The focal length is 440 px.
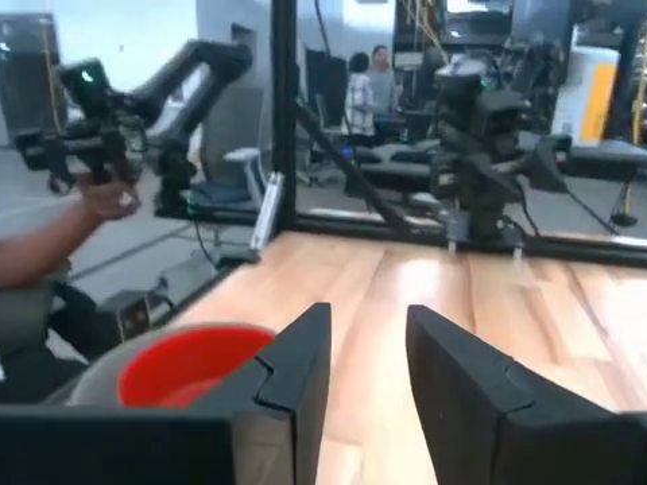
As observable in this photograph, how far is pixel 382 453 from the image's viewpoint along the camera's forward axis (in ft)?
1.055

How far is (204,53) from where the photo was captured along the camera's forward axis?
34.50 inches

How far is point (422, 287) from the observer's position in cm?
60.1

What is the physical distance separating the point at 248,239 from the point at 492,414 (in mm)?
749

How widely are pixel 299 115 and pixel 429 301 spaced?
40.0 centimetres

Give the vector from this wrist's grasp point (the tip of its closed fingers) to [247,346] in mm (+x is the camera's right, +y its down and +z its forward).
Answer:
(-74, 64, 241)

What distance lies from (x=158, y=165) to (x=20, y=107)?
15.345 ft

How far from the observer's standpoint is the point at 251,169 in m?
2.506

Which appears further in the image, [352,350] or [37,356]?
[37,356]

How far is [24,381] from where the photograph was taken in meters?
0.704

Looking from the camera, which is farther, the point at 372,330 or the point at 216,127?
the point at 216,127

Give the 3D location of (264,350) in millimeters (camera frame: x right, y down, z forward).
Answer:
(-10, 19, 77)

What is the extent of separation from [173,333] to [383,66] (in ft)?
14.426

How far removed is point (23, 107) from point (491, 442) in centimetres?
550.1

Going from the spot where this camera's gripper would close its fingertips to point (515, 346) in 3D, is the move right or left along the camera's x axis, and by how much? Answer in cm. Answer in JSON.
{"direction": "right", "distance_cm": 19.2}

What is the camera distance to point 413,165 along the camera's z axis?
3.975 ft

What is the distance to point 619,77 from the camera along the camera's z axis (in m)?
1.178

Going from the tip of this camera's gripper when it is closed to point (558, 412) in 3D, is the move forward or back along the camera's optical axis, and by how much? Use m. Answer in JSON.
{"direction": "back", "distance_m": 0.052}

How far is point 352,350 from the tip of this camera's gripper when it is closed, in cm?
35.4

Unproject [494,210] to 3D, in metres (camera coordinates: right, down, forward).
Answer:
(0.293, -0.054, 0.740)

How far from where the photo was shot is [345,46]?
432.2 centimetres

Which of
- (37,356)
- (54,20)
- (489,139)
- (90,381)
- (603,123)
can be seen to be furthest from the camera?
(54,20)

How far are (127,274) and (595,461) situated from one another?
2.965 m

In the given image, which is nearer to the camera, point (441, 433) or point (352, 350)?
point (441, 433)

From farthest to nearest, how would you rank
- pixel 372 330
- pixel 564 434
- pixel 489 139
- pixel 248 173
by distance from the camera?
1. pixel 248 173
2. pixel 489 139
3. pixel 372 330
4. pixel 564 434

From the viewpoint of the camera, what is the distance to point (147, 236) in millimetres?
3498

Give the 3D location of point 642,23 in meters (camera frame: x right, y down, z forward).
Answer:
(0.863, -0.593, 1.147)
